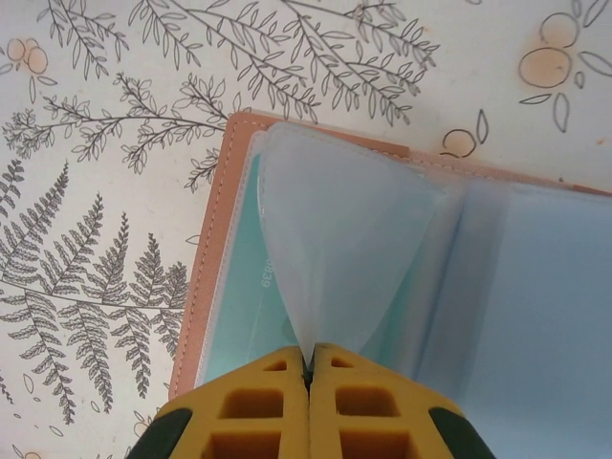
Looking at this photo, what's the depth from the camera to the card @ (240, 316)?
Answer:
Approximately 12.8cm.
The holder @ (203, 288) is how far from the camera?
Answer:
Approximately 13.1cm.
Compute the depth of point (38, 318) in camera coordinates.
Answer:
Approximately 14.9cm.
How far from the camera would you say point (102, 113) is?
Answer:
Approximately 13.5cm.
